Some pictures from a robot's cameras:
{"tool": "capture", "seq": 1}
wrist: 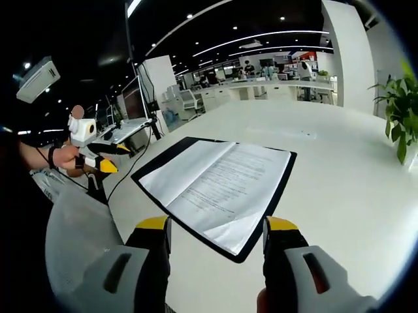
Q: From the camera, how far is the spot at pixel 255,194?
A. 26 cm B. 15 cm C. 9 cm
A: A
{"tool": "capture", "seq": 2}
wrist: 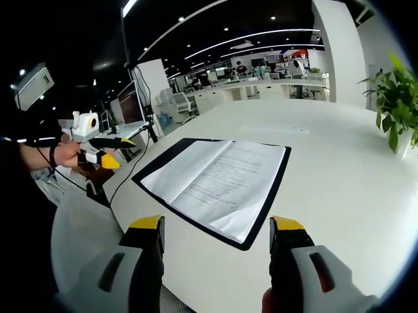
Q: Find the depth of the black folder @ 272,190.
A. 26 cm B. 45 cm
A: A
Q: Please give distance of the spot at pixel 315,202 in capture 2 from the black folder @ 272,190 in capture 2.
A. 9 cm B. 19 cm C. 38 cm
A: A
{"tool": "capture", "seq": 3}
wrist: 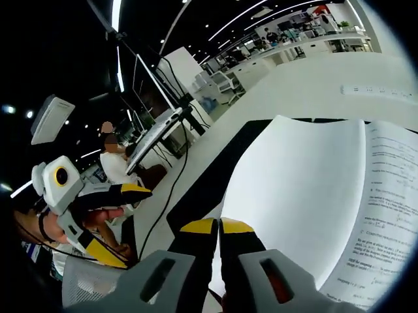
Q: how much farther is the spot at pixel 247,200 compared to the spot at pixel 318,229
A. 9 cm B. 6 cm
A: A
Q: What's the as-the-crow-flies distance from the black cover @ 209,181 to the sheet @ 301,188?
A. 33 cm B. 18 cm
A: B
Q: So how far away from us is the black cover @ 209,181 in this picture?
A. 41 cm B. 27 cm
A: B
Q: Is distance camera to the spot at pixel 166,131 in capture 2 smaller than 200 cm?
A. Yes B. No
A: B
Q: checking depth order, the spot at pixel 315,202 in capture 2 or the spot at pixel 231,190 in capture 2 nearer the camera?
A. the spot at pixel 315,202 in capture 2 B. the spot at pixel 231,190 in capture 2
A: A
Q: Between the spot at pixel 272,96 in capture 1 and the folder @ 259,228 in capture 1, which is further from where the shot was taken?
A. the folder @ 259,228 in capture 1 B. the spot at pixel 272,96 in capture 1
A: B
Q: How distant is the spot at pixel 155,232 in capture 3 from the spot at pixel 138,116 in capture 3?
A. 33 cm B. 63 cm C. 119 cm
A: C
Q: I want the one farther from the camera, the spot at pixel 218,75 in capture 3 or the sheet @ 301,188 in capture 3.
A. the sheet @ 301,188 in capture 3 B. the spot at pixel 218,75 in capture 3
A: B
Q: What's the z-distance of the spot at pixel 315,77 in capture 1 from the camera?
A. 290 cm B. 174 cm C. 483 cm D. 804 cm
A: A
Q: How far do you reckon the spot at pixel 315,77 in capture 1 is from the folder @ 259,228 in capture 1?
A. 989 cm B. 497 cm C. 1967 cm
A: B
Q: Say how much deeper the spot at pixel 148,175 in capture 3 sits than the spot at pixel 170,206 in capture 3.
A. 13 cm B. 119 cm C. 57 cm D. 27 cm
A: B
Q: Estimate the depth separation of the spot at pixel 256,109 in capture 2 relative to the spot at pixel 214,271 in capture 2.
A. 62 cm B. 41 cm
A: A
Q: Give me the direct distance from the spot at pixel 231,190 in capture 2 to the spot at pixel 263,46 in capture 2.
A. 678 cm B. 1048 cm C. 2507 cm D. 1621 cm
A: A
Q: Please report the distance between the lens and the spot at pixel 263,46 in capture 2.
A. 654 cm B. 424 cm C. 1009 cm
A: B
